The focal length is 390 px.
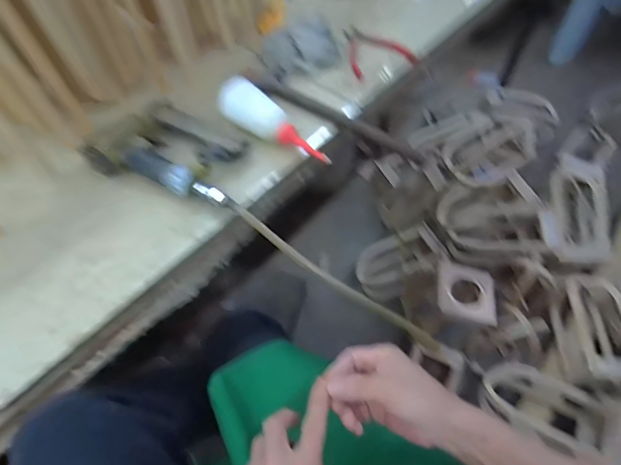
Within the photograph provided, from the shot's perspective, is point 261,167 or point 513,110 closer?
point 261,167

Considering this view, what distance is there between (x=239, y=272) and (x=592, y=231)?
963 mm

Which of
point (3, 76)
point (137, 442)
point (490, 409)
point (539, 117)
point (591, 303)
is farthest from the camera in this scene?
point (539, 117)

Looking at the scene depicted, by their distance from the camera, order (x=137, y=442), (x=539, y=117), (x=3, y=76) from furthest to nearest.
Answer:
(x=539, y=117), (x=3, y=76), (x=137, y=442)

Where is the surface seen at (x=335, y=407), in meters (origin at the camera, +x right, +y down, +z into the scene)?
(0.023, 0.162, 0.363)

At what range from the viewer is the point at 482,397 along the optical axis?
86.3 cm

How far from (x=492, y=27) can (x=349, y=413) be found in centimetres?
145.3

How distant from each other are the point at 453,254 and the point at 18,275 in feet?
3.153

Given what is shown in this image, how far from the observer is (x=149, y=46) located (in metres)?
0.595

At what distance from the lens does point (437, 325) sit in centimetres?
108.4

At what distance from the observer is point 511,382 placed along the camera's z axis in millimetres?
926

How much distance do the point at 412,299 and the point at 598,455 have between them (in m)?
0.501

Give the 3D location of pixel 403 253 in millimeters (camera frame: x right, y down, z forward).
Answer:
(260, 58, 1095)

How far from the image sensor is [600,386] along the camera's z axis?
84.7 centimetres

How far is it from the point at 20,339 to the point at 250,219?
0.950ft

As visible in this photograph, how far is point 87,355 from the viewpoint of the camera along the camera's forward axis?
46.2 centimetres

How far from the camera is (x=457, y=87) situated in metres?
1.466

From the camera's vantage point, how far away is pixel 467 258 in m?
1.062

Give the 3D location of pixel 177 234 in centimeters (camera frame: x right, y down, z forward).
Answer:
(-17.0, 0.2, 50.2)

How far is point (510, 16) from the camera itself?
1365 millimetres

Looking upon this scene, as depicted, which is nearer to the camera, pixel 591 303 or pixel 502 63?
pixel 591 303

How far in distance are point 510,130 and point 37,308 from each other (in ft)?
4.346

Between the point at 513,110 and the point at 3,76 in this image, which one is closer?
the point at 3,76
